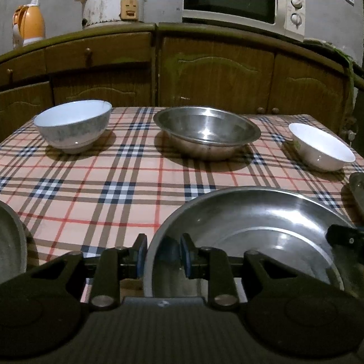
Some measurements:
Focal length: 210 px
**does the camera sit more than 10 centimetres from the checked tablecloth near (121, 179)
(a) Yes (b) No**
(a)

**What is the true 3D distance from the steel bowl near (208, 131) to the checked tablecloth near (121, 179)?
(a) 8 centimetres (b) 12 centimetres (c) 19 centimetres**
(c)

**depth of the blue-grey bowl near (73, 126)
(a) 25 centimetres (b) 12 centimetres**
(a)

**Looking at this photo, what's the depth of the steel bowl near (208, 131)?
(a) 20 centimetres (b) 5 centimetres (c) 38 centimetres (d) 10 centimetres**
(c)

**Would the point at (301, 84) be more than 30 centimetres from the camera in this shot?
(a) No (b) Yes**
(b)

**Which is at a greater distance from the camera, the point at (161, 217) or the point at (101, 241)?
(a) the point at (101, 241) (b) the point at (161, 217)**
(b)

